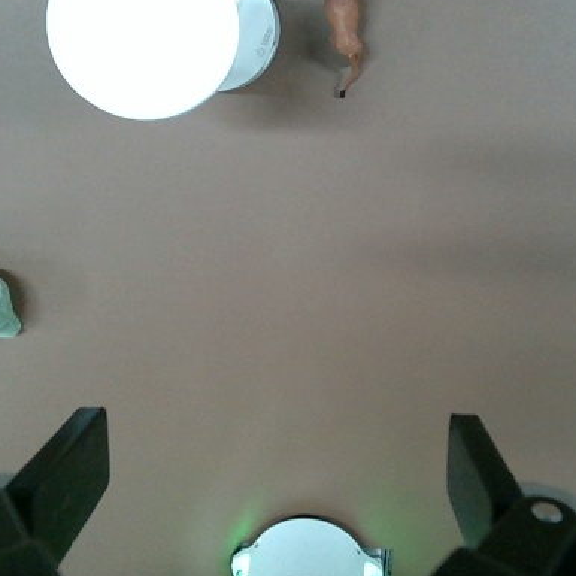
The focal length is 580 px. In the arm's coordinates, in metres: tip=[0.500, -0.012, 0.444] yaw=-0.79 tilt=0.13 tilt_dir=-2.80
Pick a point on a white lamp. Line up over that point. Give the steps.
White lamp: pixel (155, 27)
Going straight down, the gripper lands at: (328, 201)
Gap right in the picture ≈ -0.095 m
Gap up in the picture ≈ 0.145 m
Picture right, in the arm's axes = (cos(yaw), sin(yaw)) = (cos(-0.79), sin(-0.79)) = (0.704, -0.710)
Picture up, in the arm's axes = (-sin(yaw), cos(yaw)) = (0.710, 0.704)
Move = gap right × picture right + gap up × picture up = -0.095 × (0.704, -0.710) + 0.145 × (0.710, 0.704) = (0.036, 0.170) m
Target = tip + move = (0.500, -0.012) + (0.036, 0.170) = (0.536, 0.158) m
Distance to move = √(0.036² + 0.170²) = 0.174 m
Lined up before the move (within 0.02 m)? 0.174 ≥ 0.02, so no
